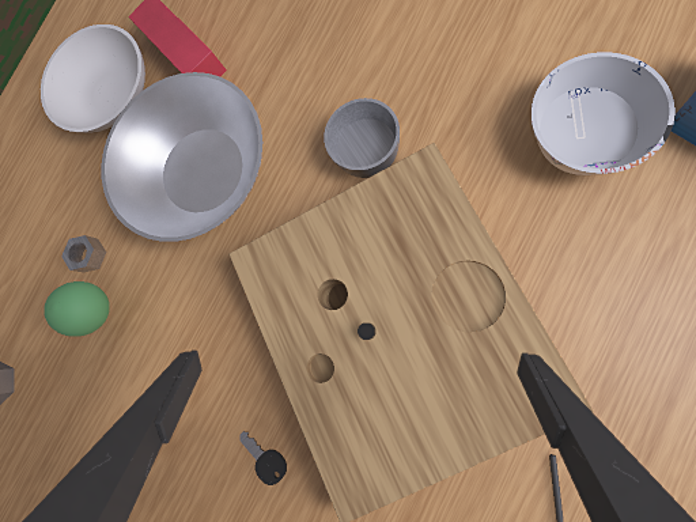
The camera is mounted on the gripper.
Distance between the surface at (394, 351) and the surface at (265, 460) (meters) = 0.120 meters
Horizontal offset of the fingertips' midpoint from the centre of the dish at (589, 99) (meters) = 0.187 meters
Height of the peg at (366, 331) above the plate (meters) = 0.007 meters
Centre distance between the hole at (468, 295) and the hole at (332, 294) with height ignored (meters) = 0.083 meters
